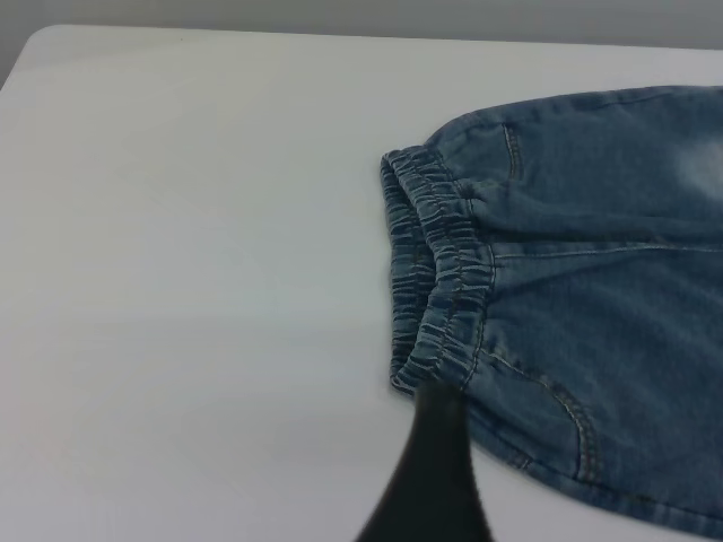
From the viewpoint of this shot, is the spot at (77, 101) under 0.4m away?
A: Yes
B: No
B
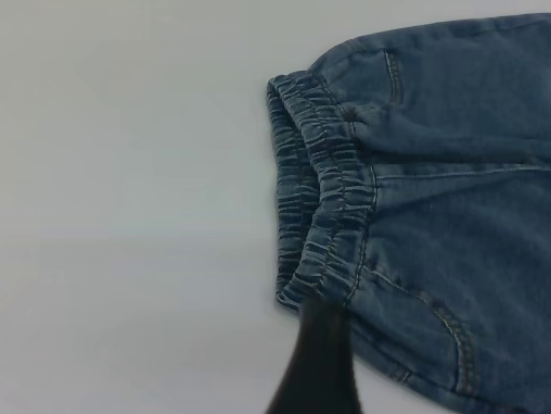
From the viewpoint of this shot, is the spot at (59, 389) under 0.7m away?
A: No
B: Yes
B
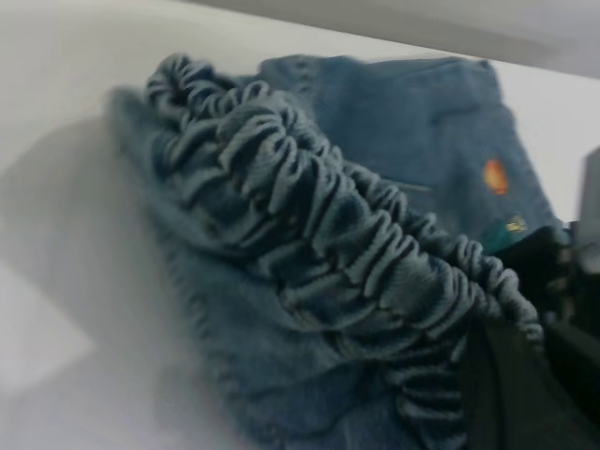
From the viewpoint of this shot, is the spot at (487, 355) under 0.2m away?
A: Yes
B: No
A
